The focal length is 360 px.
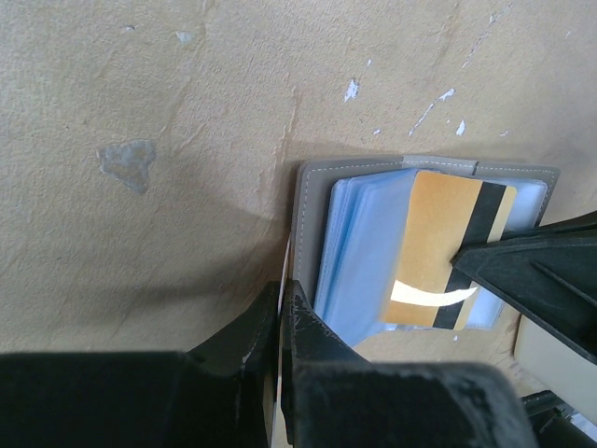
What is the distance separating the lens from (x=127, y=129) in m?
0.109

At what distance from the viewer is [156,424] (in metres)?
0.030

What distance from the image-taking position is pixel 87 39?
9.5cm

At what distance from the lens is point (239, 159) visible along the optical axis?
0.427 feet

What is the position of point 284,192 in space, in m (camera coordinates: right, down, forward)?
(-0.007, -0.014, 0.145)

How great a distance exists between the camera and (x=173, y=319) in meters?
0.145

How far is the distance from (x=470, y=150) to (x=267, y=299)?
5.44 inches

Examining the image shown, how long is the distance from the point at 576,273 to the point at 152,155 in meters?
0.194

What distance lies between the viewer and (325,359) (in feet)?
0.235

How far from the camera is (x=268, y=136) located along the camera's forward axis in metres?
0.132

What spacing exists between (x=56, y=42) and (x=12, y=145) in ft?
0.098

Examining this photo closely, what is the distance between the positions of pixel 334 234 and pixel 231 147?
0.055 m

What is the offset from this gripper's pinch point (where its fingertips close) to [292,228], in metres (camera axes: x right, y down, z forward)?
(0.004, -0.024, 0.004)

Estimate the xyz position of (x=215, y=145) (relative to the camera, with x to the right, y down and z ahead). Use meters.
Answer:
(-0.030, -0.028, 0.124)

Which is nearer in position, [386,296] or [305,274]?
[305,274]

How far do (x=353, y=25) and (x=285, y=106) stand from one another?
3.8cm

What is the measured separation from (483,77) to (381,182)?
77 millimetres

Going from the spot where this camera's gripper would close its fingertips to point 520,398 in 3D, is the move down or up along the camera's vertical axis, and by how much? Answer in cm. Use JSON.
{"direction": "down", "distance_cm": 17.1}

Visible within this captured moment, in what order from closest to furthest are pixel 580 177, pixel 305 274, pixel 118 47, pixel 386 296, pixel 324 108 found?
pixel 118 47, pixel 324 108, pixel 305 274, pixel 386 296, pixel 580 177

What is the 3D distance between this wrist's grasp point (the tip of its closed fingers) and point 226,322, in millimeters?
32

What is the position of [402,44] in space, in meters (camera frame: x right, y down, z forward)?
(0.039, -0.073, 0.143)

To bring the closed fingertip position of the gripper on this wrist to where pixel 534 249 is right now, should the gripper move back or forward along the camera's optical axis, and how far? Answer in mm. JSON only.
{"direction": "forward", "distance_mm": 28}

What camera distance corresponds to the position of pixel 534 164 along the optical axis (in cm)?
22.2

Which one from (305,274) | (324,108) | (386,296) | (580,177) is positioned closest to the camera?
(324,108)

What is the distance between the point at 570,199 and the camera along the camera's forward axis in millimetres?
268

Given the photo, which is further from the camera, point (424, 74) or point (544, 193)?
point (544, 193)

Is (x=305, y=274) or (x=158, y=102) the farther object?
(x=305, y=274)
